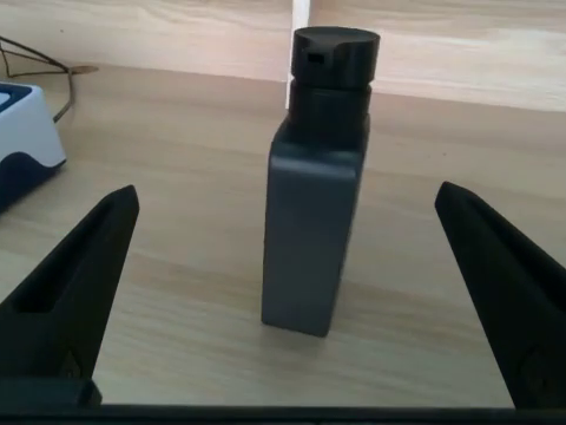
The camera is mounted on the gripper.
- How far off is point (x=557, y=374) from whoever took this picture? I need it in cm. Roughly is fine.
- I'd estimate 7 centimeters.
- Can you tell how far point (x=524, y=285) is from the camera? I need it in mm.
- The camera is 83 millimeters from point (x=524, y=285).
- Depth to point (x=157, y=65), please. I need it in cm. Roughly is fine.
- Looks like 58 centimeters.
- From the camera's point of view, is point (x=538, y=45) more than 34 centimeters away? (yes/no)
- Yes.
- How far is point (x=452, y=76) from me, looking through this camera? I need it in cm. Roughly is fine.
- 48 centimeters from the camera.
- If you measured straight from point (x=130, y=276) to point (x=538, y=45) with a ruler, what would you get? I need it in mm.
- About 485 millimeters, straight-line.
